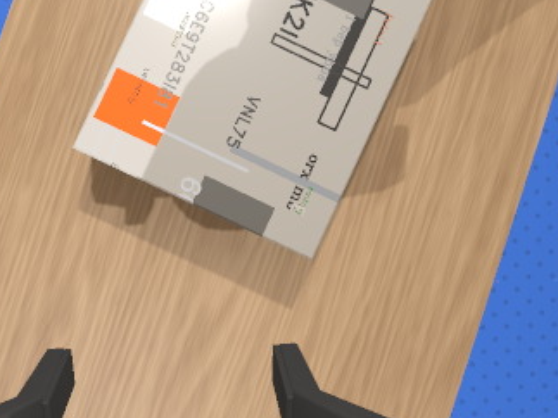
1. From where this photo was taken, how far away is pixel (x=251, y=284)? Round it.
It's roughly 23 cm from the lens.
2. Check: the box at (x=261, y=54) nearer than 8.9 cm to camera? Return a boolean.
False
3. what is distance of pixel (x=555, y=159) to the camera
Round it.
I'd say 27 cm.
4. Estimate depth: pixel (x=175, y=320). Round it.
I'd estimate 23 cm.
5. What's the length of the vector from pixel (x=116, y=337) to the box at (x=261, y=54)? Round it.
That's roughly 15 cm.
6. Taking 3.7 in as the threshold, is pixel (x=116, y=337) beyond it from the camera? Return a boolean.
True
